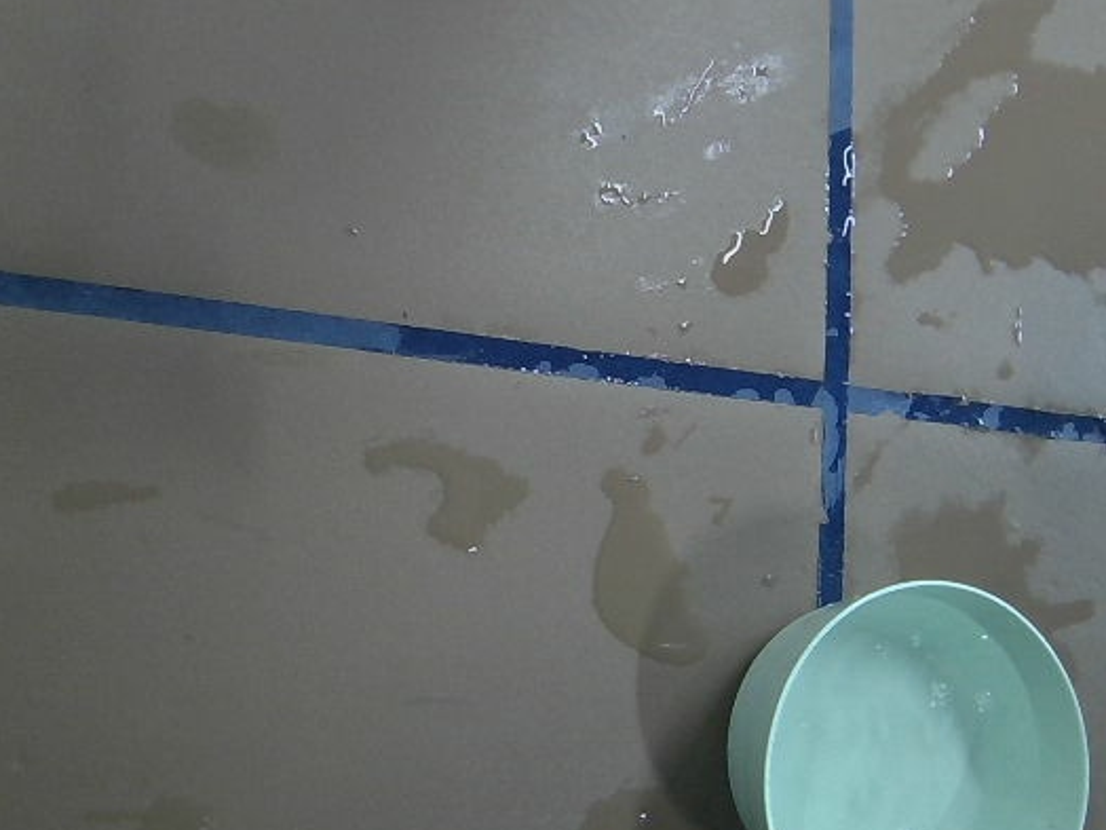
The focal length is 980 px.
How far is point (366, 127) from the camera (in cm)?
31.8
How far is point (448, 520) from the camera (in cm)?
31.4
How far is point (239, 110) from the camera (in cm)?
30.7
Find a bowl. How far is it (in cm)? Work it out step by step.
Pixel: (906, 750)
Edges: (729, 755), (1085, 755)
Size in the image = 1085 - 729 = 356 px
Real size ≈ 11.9 cm
Depth = focal length * real size / size in the image = 980 * 11.9 / 356 = 32.8 cm
